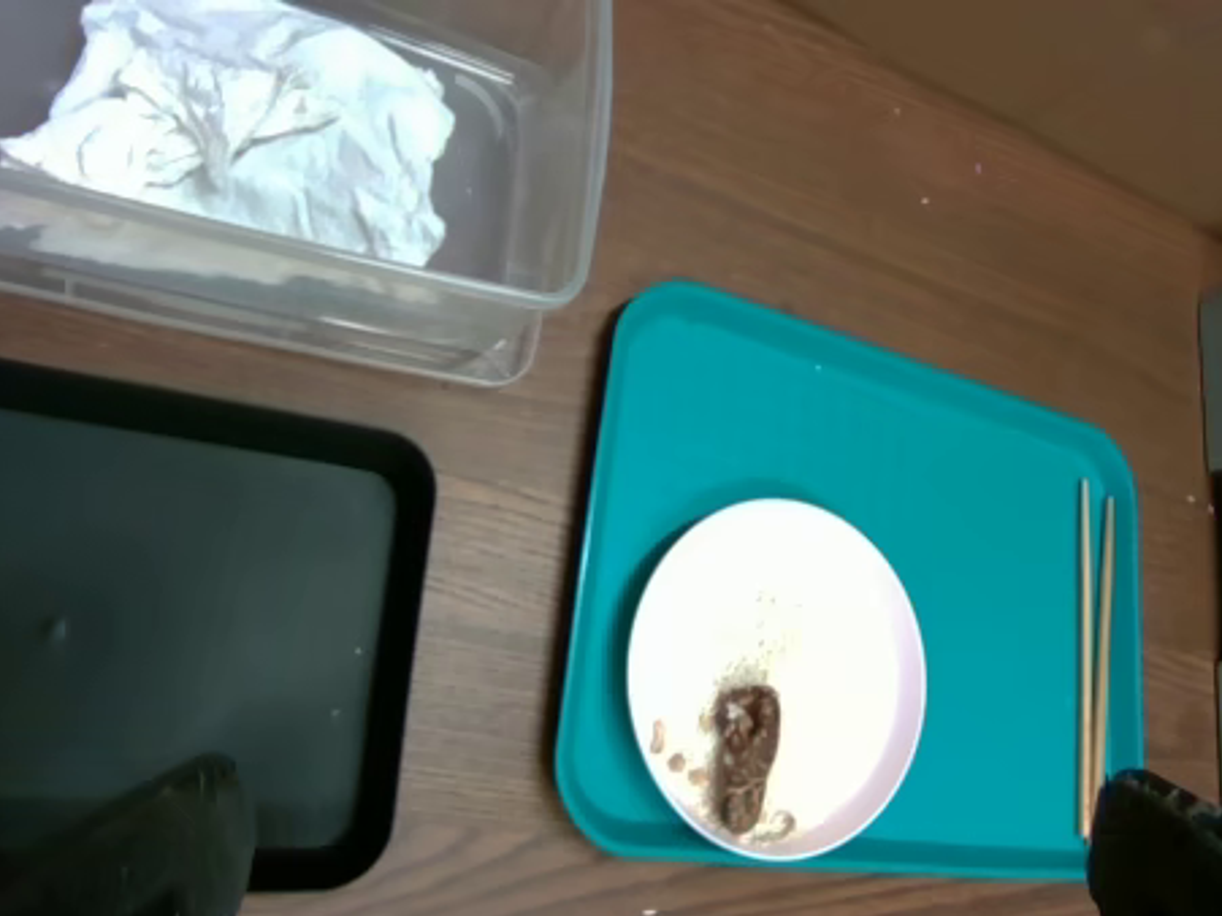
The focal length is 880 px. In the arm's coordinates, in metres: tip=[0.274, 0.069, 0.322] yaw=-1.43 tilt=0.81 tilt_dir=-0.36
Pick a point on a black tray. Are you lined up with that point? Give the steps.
Black tray: at (115, 559)
Going straight down, the gripper lands at: (333, 720)
Error right in the image ~ -0.090 m
Error up in the image ~ 0.063 m
Image right, in the arm's axes = (cos(yaw), sin(yaw)) = (cos(-1.43), sin(-1.43)) = (0.140, -0.990)
Image up, in the arm's axes = (-sin(yaw), cos(yaw)) = (0.990, 0.140)
Move = error right * image right + error up * image up = -0.090 * (0.140, -0.990) + 0.063 * (0.990, 0.140) = (0.050, 0.098) m
Goal = tip + move = (0.274, 0.069) + (0.050, 0.098) = (0.324, 0.167) m
Distance to move = sqrt(0.050**2 + 0.098**2) = 0.110 m
Lined up (within 0.02 m)? 0.110 >= 0.02, so no
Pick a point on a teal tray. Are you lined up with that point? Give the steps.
Teal tray: at (760, 407)
Going straight down, the gripper lands at: (333, 720)
Error right in the image ~ 0.218 m
Error up in the image ~ 0.176 m
Image right, in the arm's axes = (cos(yaw), sin(yaw)) = (cos(-1.43), sin(-1.43)) = (0.140, -0.990)
Image up, in the arm's axes = (-sin(yaw), cos(yaw)) = (0.990, 0.140)
Move = error right * image right + error up * image up = 0.218 * (0.140, -0.990) + 0.176 * (0.990, 0.140) = (0.205, -0.191) m
Goal = tip + move = (0.274, 0.069) + (0.205, -0.191) = (0.479, -0.122) m
Distance to move = sqrt(0.205**2 + (-0.191)**2) = 0.280 m
Lined up (within 0.02 m)? 0.280 >= 0.02, so no
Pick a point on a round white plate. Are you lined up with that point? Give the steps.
Round white plate: at (776, 605)
Going straight down, the gripper lands at: (333, 720)
Error right in the image ~ 0.222 m
Error up in the image ~ 0.061 m
Image right, in the arm's axes = (cos(yaw), sin(yaw)) = (cos(-1.43), sin(-1.43)) = (0.140, -0.990)
Image up, in the arm's axes = (-sin(yaw), cos(yaw)) = (0.990, 0.140)
Move = error right * image right + error up * image up = 0.222 * (0.140, -0.990) + 0.061 * (0.990, 0.140) = (0.091, -0.211) m
Goal = tip + move = (0.274, 0.069) + (0.091, -0.211) = (0.365, -0.142) m
Distance to move = sqrt(0.091**2 + (-0.211)**2) = 0.230 m
Lined up (within 0.02 m)? 0.230 >= 0.02, so no
